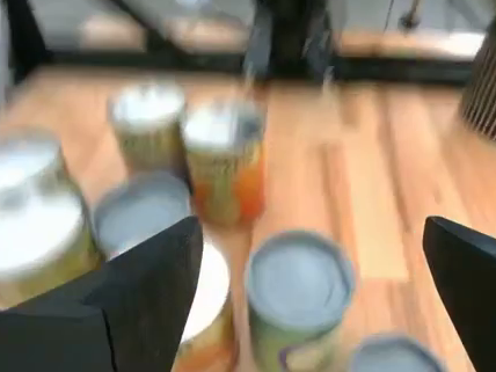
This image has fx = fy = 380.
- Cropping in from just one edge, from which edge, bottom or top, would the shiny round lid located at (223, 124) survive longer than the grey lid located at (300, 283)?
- bottom
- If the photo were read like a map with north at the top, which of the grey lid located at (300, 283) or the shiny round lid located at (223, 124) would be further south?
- the grey lid
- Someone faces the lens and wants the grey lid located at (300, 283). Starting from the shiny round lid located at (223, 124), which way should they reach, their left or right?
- left
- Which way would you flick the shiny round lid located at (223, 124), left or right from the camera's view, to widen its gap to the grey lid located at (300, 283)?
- left
